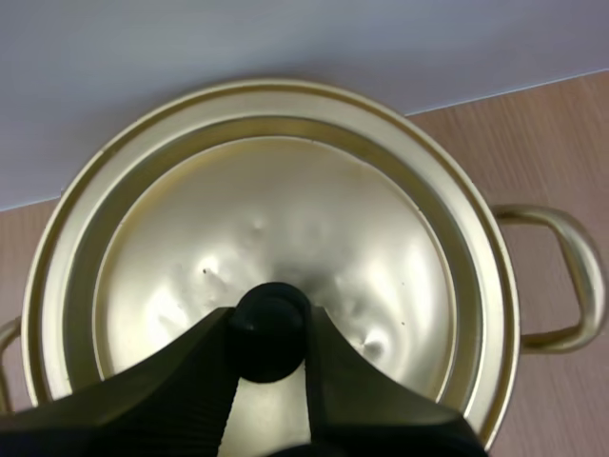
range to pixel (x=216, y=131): 15.0cm
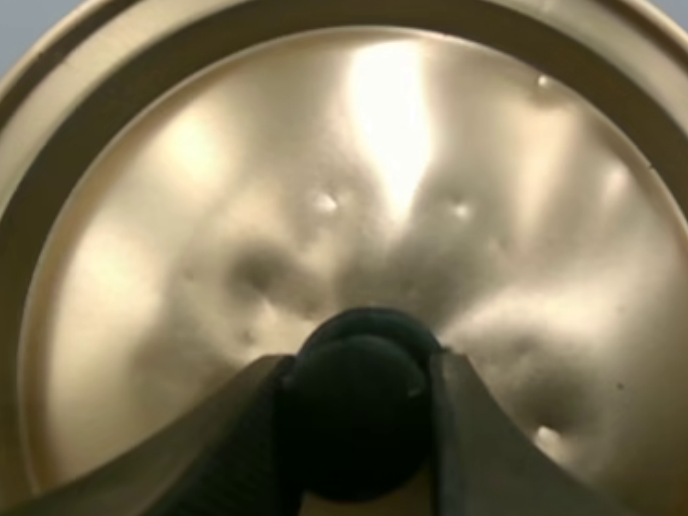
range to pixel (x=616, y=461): 14.3cm
